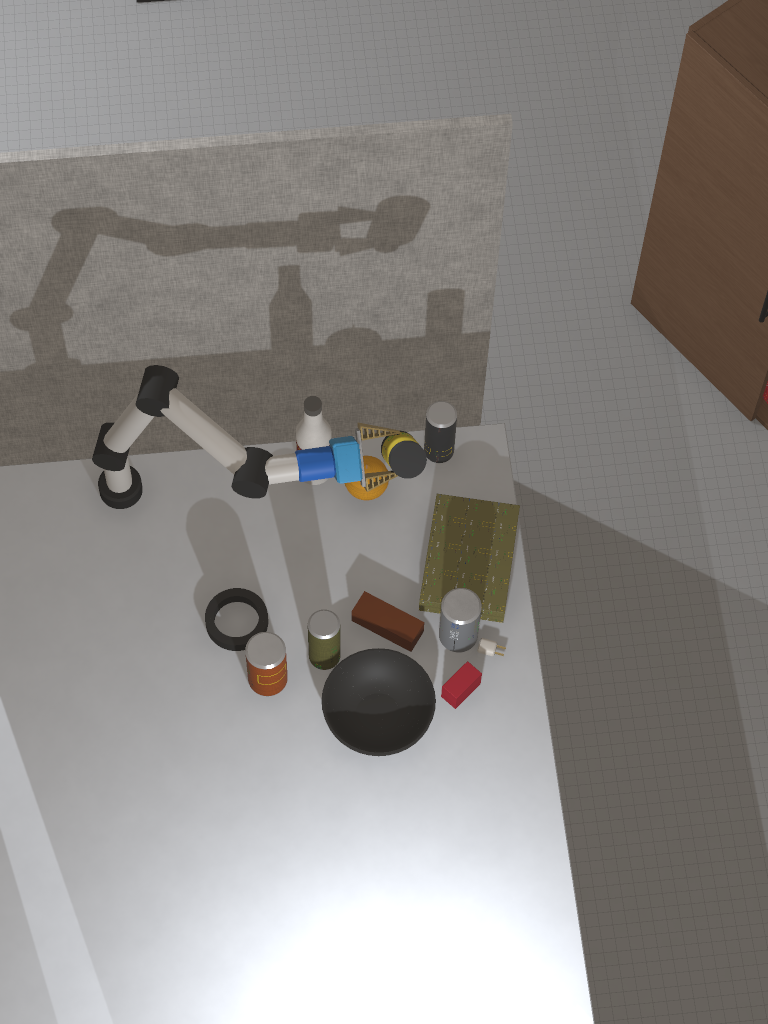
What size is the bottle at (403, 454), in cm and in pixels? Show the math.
Physical size ~ 7.9 cm
Edge pixels: (390, 436), (418, 474)
Apparent size = sqrt((418 - 390)**2 + (474 - 436)**2) = 47 px
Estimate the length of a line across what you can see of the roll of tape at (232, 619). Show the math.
Physical size ~ 10.8 cm
Edge pixels: (211, 638), (259, 597)
Apparent size = sqrt((259 - 211)**2 + (638 - 597)**2) = 63 px
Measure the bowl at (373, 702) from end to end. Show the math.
Physical size ~ 18.5 cm
Edge pixels: (322, 702), (435, 702)
Apparent size = 435 - 322 = 113 px
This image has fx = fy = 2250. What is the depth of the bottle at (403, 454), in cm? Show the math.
Distance = focal length * physical size / apparent size = 2250 * 7.9 / 47 = 378.2 cm
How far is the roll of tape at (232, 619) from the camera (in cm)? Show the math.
Distance = focal length * physical size / apparent size = 2250 * 10.8 / 63 = 385.7 cm
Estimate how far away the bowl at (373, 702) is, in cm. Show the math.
Distance = focal length * physical size / apparent size = 2250 * 18.5 / 113 = 368.4 cm
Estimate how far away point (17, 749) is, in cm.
369.3
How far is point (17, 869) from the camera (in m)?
3.600
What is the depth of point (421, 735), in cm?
364.7
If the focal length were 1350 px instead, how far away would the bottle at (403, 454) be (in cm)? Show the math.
Distance = focal length * physical size / apparent size = 1350 * 7.9 / 47 = 226.9 cm
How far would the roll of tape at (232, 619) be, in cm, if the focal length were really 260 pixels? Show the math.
Distance = focal length * physical size / apparent size = 260 * 10.8 / 63 = 44.6 cm
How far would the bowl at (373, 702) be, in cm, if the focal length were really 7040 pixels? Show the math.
Distance = focal length * physical size / apparent size = 7040 * 18.5 / 113 = 1152.6 cm
